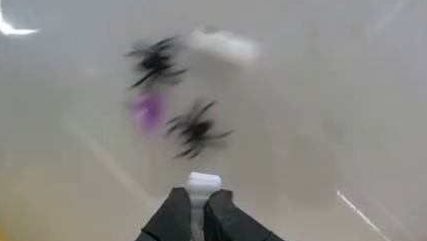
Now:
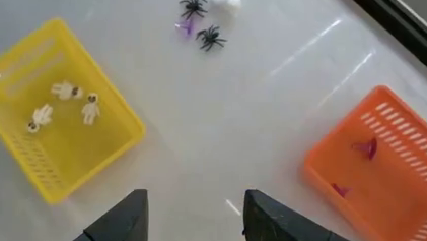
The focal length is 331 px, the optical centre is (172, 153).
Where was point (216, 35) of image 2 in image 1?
[207, 125]
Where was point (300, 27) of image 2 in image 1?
[399, 82]
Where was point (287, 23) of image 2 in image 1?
[367, 75]
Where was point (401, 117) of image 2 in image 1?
out of view
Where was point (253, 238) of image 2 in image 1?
on the gripper
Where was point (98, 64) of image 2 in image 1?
[4, 198]
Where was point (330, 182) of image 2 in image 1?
out of view
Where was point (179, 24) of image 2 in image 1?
[131, 106]
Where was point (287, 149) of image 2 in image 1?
out of view
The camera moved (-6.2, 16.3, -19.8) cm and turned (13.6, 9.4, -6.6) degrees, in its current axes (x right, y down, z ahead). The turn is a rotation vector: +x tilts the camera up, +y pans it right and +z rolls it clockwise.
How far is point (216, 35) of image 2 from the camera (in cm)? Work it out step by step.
In image 1: (207, 125)
Lens distortion: small
Without the rotation = (207, 125) rotated by (-13.6, -9.4, 6.6) degrees = (151, 205)
Disparity in y = 205 - 35 = 170 px
Pixels from centre = 205 - 153 = 52 px
Depth = (focal length * move down - pixels from centre * move ahead) / disparity = (331 * 16.3 - 52 * (-19.8)) / 170 = (5395.3 - (-1029.6)) / 170 = 6424.9 / 170 = 37.8 cm
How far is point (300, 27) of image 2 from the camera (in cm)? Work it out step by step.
In image 1: (399, 82)
Lens distortion: small
Without the rotation = (399, 82) rotated by (-13.6, -9.4, 6.6) degrees = (326, 185)
Disparity in y = 185 - 27 = 158 px
Pixels from centre = 185 - 153 = 32 px
Depth = (focal length * move down - pixels from centre * move ahead) / disparity = (331 * 16.3 - 32 * (-19.8)) / 158 = (5395.3 - (-633.6)) / 158 = 6028.9 / 158 = 38.2 cm
